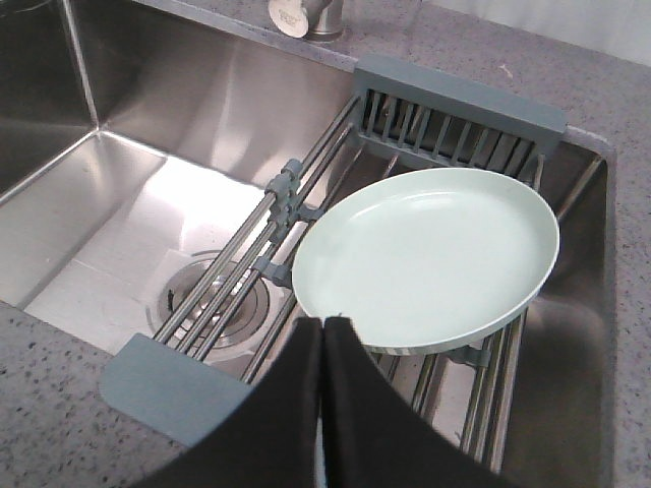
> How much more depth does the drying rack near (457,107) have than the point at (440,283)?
around 4.2in
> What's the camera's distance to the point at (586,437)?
around 10.3in
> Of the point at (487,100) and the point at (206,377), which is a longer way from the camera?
the point at (487,100)
